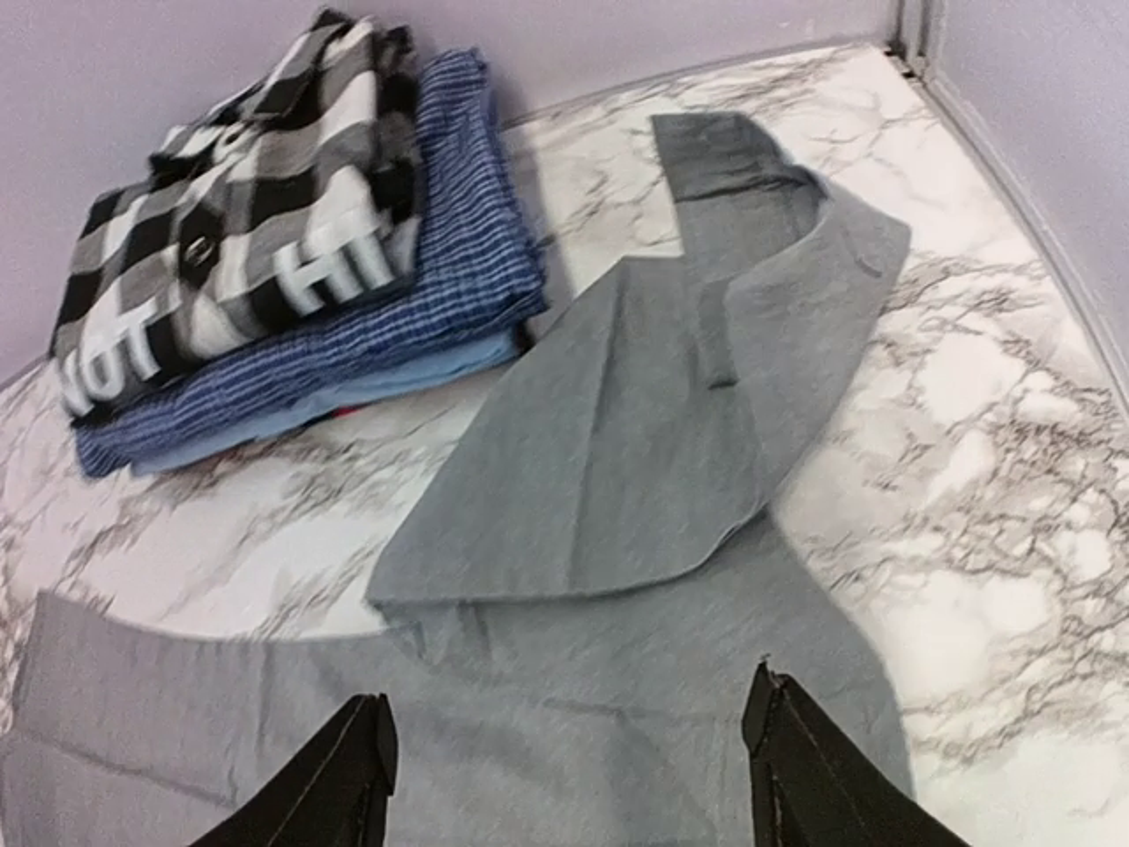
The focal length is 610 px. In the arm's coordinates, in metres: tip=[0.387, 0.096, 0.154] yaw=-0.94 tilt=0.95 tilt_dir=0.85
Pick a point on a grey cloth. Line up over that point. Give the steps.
Grey cloth: pixel (586, 590)
Going straight down, the gripper lands at: (661, 709)
Error right in the image ≈ -0.025 m
Error up in the image ≈ 0.048 m
Image right, in the arm's axes = (cos(yaw), sin(yaw)) = (cos(-0.94), sin(-0.94)) = (0.590, -0.808)
Image up, in the arm's axes = (-sin(yaw), cos(yaw)) = (0.808, 0.590)
Move = error right · image right + error up · image up = -0.025 · (0.590, -0.808) + 0.048 · (0.808, 0.590) = (0.024, 0.049) m
Target = tip + move = (0.387, 0.096) + (0.024, 0.049) = (0.411, 0.145) m
Length of the move = √(0.024² + 0.049²) = 0.055 m
Already lined up (within 0.02 m)? 0.055 ≥ 0.02, so no
